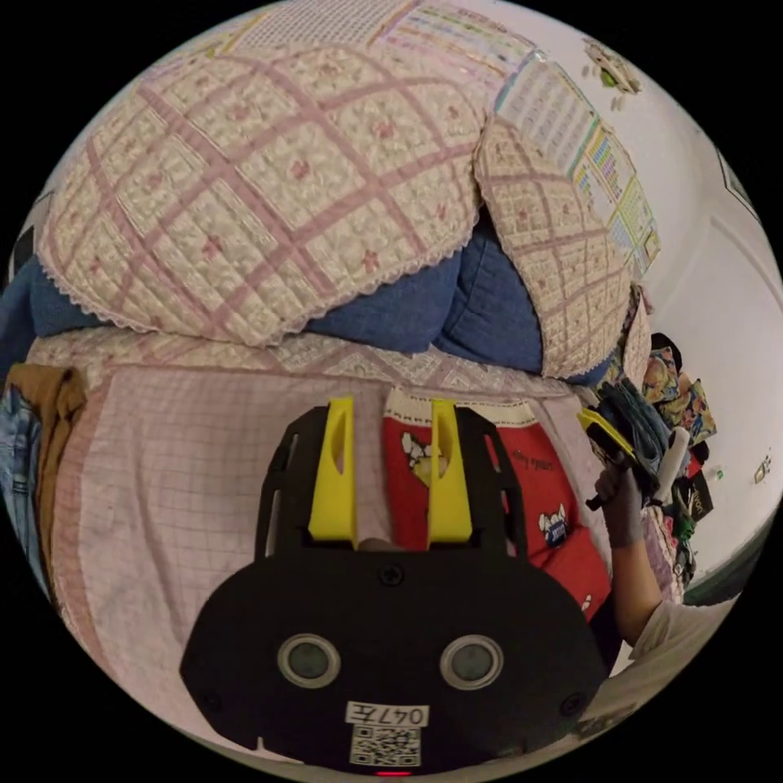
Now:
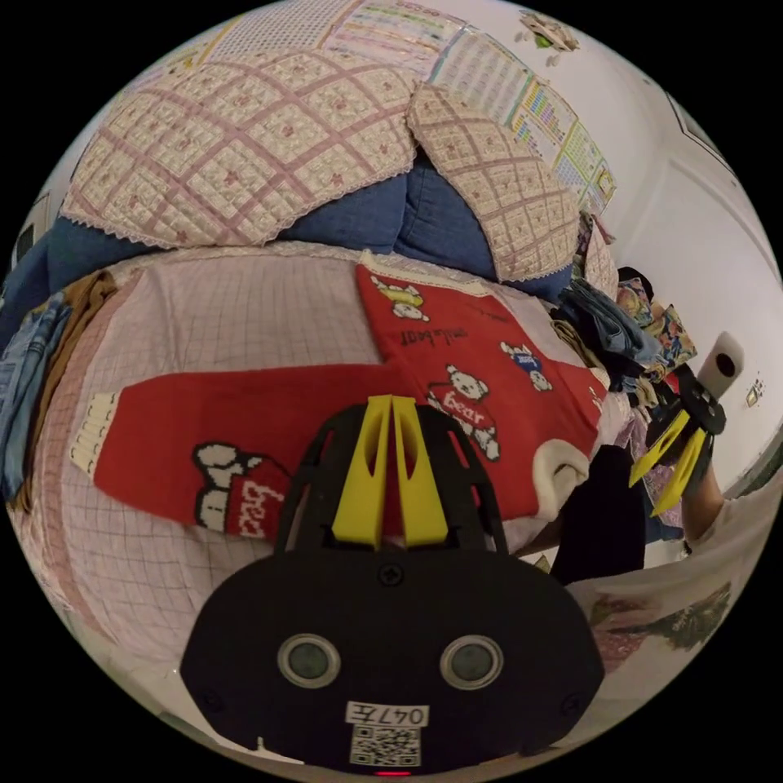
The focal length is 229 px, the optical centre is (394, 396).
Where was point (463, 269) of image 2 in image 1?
[507, 366]
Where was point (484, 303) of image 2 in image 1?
[529, 437]
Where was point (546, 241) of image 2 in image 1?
[598, 332]
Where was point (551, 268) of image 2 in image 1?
[597, 360]
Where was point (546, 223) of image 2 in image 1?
[603, 309]
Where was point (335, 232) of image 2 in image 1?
[361, 333]
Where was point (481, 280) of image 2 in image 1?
[525, 381]
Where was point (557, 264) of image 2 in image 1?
[603, 354]
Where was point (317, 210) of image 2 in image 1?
[338, 309]
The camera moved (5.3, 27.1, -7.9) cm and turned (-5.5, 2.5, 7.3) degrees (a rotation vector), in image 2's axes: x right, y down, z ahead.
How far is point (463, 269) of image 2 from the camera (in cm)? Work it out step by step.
Same point in image 1: (507, 366)
Lens distortion: too large to triangulate
Estimated depth ≈ 75.1 cm
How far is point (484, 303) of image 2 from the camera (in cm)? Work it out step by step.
Same point in image 1: (529, 437)
Lens distortion: too large to triangulate
Estimated depth ≈ 57.1 cm
